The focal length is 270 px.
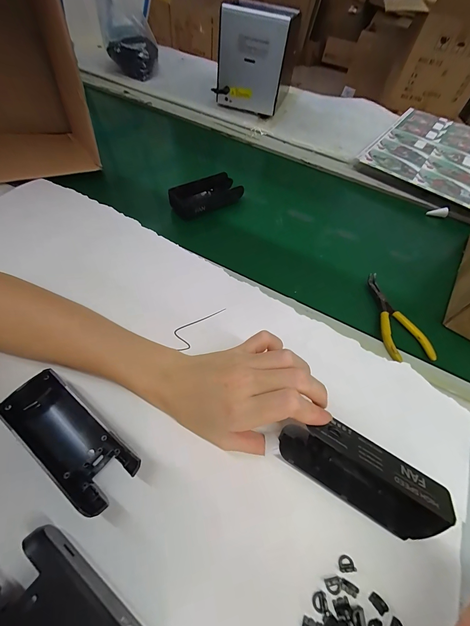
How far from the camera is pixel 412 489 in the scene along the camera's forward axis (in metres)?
0.171

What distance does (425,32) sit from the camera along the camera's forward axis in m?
1.200

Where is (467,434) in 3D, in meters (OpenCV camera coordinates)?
(0.208, 0.109, 0.242)

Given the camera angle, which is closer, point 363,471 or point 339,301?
point 363,471

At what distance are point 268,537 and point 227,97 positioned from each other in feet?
2.240

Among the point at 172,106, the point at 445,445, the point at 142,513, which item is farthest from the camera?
the point at 172,106

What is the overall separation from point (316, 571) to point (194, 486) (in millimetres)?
99

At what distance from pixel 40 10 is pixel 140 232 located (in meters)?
0.296

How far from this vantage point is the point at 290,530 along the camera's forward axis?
195 millimetres

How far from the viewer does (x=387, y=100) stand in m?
1.412

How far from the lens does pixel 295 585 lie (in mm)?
180

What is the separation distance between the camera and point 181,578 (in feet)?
0.594

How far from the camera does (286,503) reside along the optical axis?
0.204 m

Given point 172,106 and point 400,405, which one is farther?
point 172,106

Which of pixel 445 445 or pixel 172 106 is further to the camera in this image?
pixel 172 106

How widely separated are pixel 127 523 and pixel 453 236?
0.557 meters

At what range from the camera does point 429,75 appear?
1.337 m

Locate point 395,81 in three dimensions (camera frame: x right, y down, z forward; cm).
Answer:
(80.4, -115.9, 135.1)

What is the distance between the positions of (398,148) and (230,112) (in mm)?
346

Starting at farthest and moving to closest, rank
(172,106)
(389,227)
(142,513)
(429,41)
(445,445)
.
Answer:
(429,41) → (172,106) → (389,227) → (445,445) → (142,513)

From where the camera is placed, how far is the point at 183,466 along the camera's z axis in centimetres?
21.2

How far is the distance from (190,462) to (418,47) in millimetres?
1938

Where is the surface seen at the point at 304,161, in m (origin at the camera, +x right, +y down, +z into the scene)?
(0.127, -0.278, 0.494)
